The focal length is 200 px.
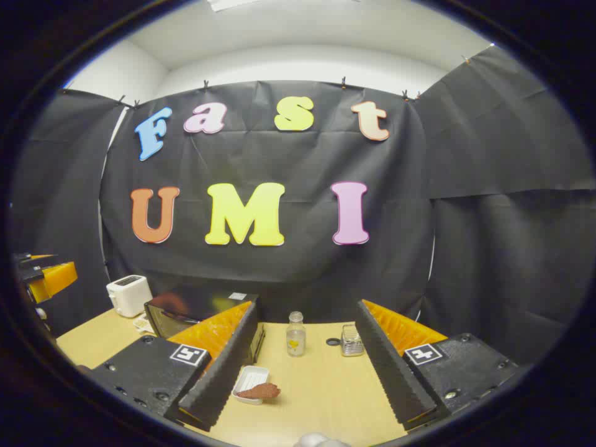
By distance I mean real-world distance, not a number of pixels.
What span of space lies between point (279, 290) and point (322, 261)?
24.2cm

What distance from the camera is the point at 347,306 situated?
80.8 centimetres

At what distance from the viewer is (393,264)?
0.790 m

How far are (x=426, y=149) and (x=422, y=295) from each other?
2.652 ft

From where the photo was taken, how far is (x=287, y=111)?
827 millimetres

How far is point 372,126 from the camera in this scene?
0.792 metres

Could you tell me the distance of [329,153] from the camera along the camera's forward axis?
32.15 inches

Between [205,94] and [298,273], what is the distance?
3.976 feet

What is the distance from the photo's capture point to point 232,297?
21.87 inches

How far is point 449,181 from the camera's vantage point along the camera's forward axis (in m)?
0.635

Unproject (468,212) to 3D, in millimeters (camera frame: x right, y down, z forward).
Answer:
(644, -56, 547)

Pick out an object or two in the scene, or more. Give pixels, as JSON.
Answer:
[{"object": "small white tray", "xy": [249, 379]}]

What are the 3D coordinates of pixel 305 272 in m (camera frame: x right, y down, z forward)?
(0.030, 0.233, 0.816)

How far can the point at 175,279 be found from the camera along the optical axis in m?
0.748

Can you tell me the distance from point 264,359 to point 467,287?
2.554 ft
